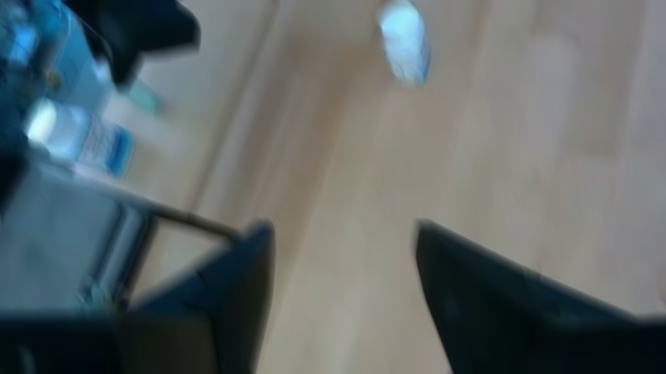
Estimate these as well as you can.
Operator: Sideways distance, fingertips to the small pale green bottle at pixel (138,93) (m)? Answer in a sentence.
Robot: My estimate is 0.194 metres to the left.
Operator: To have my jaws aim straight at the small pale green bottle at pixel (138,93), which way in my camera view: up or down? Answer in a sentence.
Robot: Camera frame says up.
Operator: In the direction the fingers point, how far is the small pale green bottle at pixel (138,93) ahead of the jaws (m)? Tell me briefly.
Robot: Something like 0.301 metres.
